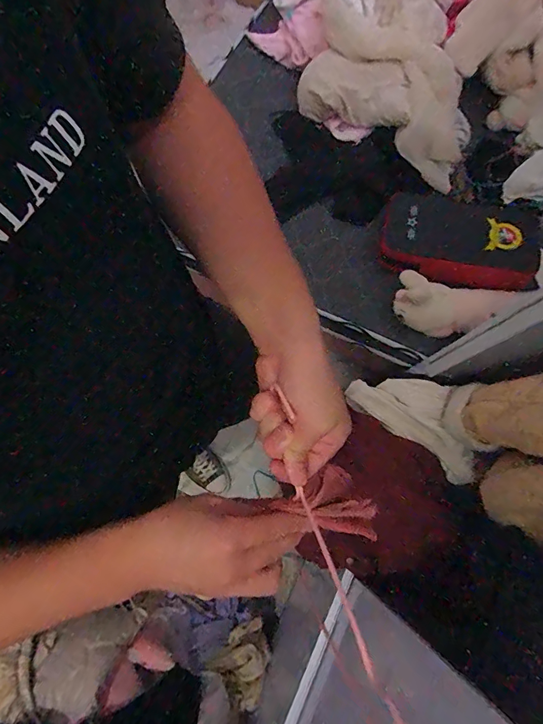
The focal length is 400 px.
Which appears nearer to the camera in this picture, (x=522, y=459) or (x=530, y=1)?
(x=522, y=459)

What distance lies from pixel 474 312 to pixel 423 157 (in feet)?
1.466

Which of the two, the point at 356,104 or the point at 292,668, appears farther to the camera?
the point at 356,104

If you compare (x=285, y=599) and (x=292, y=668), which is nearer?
(x=292, y=668)

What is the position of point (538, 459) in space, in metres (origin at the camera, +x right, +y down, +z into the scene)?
(0.355, 0.130, 0.538)

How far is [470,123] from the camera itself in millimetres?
1044

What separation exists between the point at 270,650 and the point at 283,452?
2.669 feet

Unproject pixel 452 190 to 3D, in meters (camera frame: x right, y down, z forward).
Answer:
(0.477, -0.453, 1.068)

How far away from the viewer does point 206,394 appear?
381 mm

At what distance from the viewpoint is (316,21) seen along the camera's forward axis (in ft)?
3.610

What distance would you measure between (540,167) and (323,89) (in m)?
0.595

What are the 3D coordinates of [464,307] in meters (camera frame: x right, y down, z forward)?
(0.437, -0.124, 0.914)

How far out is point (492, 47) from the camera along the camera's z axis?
1.009 metres

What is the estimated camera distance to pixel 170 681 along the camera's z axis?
77.3 centimetres

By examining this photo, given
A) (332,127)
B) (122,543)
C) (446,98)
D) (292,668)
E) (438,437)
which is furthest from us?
(332,127)

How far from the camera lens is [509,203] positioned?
101.1 centimetres

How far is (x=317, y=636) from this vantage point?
37.53 inches

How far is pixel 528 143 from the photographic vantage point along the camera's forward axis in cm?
104.3

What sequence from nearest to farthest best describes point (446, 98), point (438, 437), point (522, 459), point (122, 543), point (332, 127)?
point (122, 543)
point (522, 459)
point (438, 437)
point (446, 98)
point (332, 127)

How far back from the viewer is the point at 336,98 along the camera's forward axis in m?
1.047

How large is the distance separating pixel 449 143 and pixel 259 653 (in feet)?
4.274

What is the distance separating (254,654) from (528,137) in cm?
142.5

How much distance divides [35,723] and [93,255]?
2.468 feet
